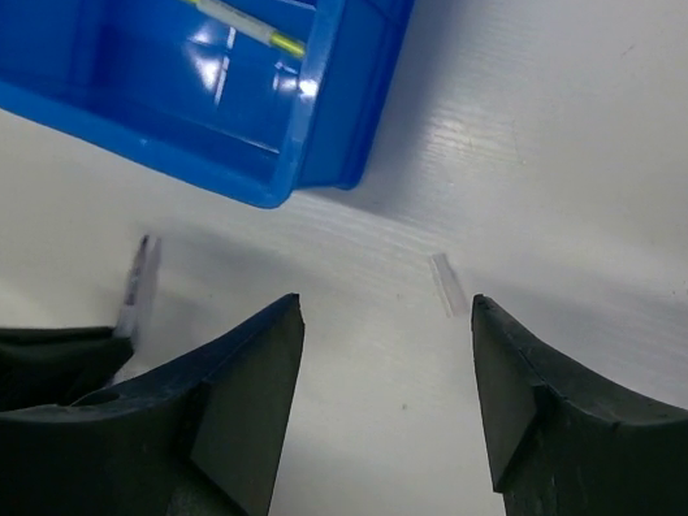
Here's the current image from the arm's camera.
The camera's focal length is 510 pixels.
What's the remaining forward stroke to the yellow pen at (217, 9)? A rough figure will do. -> 19 centimeters
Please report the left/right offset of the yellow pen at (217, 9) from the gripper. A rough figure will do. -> Left by 10 centimeters
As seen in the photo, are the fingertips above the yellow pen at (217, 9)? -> No
